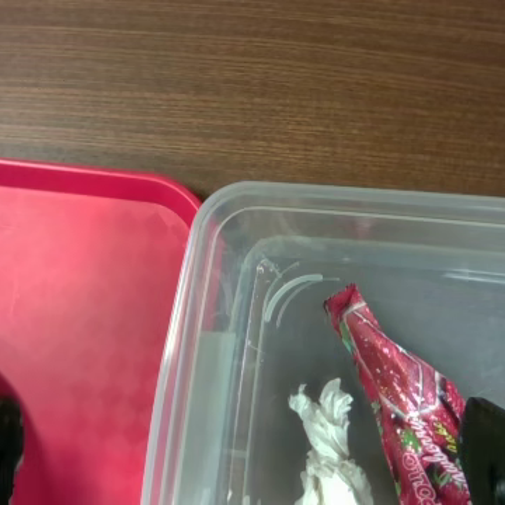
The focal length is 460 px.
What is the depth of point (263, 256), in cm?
24.5
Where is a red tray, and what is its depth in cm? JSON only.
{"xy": [2, 260], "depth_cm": 27.4}
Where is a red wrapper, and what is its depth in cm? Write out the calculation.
Location: (417, 400)
Edge pixels: (373, 408), (446, 380)
Apparent size = √((446 − 373)² + (408 − 380)²) = 78 px
Physical size ≈ 3.7 cm
Depth = focal length × physical size ÷ apparent size = 460 × 3.7 ÷ 78 = 21.8 cm
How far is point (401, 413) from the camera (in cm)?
21.1
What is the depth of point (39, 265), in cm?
27.0
